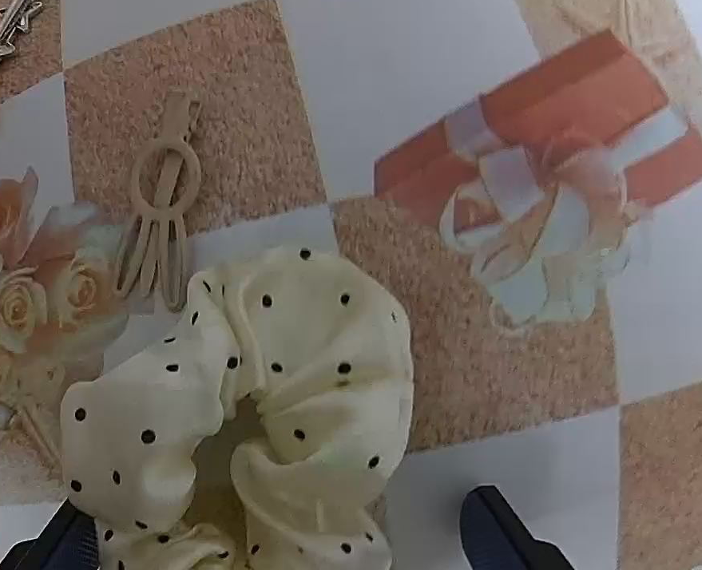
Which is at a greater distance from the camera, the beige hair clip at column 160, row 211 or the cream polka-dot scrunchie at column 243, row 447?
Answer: The beige hair clip is further.
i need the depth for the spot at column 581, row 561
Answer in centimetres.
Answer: The spot at column 581, row 561 sits about 11.4 centimetres away.
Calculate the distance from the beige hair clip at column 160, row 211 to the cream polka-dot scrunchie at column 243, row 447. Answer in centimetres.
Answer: ~6.4 centimetres
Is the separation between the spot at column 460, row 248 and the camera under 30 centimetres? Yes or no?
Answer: yes
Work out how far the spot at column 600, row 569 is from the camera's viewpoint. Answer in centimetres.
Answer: It's about 11.3 centimetres away.
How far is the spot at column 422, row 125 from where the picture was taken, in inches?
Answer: Its depth is about 4.7 inches.
